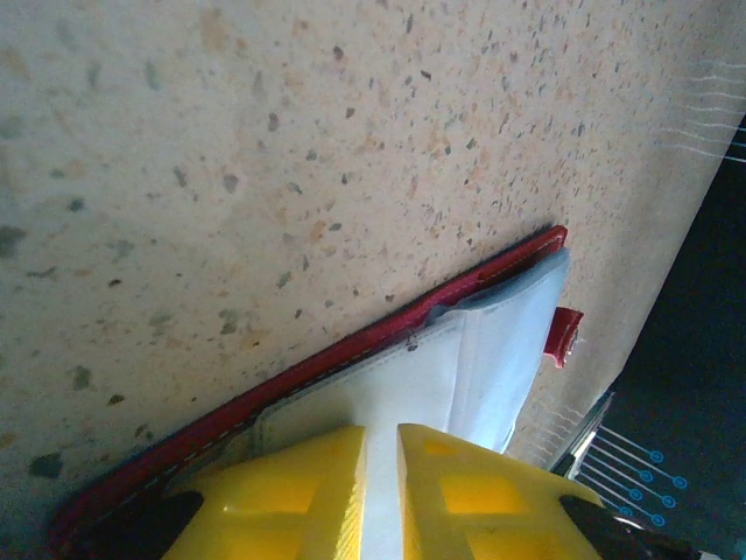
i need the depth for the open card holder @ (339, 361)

Approximately 8.8 cm.

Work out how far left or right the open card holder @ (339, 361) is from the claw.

My estimate is 0.8 cm left.

